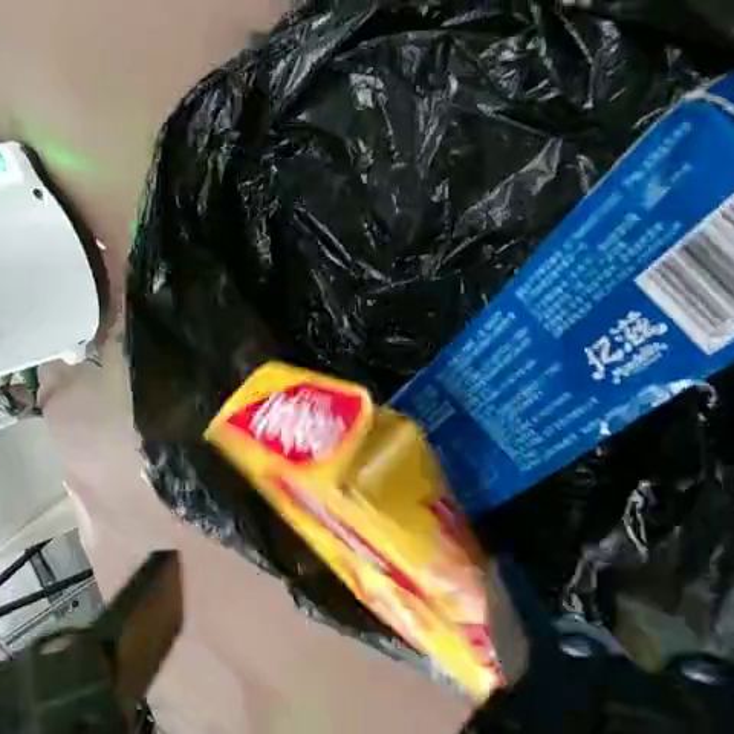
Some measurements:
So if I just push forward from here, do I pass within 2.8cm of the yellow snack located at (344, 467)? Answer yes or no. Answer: yes
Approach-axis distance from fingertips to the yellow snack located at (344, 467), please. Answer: 4.8cm
